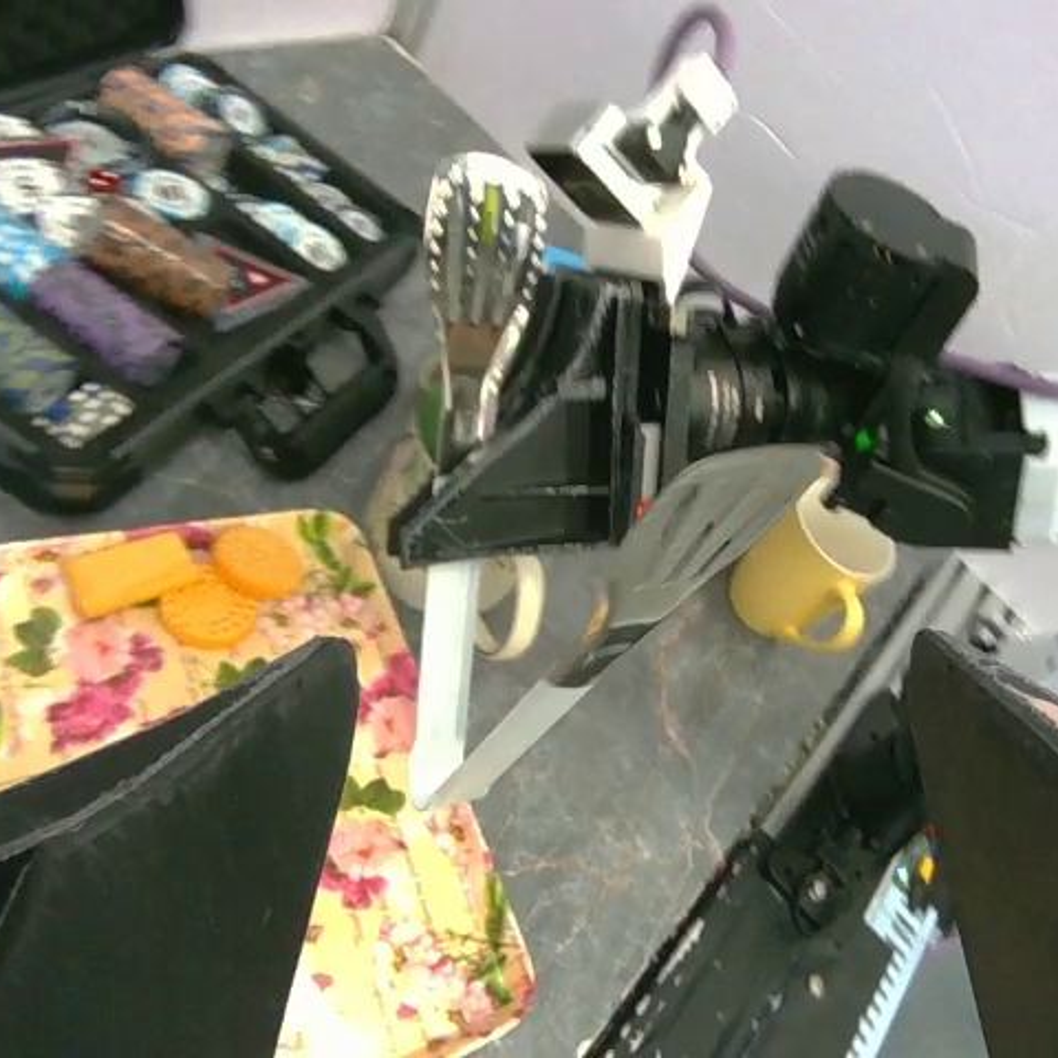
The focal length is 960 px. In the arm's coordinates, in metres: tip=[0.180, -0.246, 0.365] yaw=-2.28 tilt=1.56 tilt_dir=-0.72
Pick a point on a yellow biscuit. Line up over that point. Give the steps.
Yellow biscuit: pixel (252, 556)
Where the gripper would land: (238, 1055)
Offset right in the image ≈ -0.053 m
Offset up in the image ≈ 0.226 m
Image right, in the arm's axes = (cos(yaw), sin(yaw)) = (cos(-2.28), sin(-2.28)) = (-0.651, -0.759)
Image up, in the arm's axes = (-sin(yaw), cos(yaw)) = (0.759, -0.651)
Move = offset right * image right + offset up * image up = -0.053 * (-0.651, -0.759) + 0.226 * (0.759, -0.651) = (0.206, -0.107) m
Target = tip + move = (0.180, -0.246) + (0.206, -0.107) = (0.386, -0.353) m
Distance to move = sqrt(0.206^2 + (-0.107)^2) = 0.232 m
Lined up to begin with (within 0.02 m)? 0.232 >= 0.02, so no
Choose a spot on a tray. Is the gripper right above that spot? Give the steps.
Tray: pixel (45, 682)
Where the gripper would land: (238, 1055)
Offset right in the image ≈ -0.122 m
Offset up in the image ≈ 0.143 m
Image right, in the arm's axes = (cos(yaw), sin(yaw)) = (cos(-2.28), sin(-2.28)) = (-0.651, -0.759)
Image up, in the arm's axes = (-sin(yaw), cos(yaw)) = (0.759, -0.651)
Move = offset right * image right + offset up * image up = -0.122 * (-0.651, -0.759) + 0.143 * (0.759, -0.651) = (0.188, 0.000) m
Target = tip + move = (0.180, -0.246) + (0.188, 0.000) = (0.368, -0.246) m
Distance to move = sqrt(0.188^2 + 0.000^2) = 0.188 m
Lined up (within 0.02 m)? 0.188 >= 0.02, so no
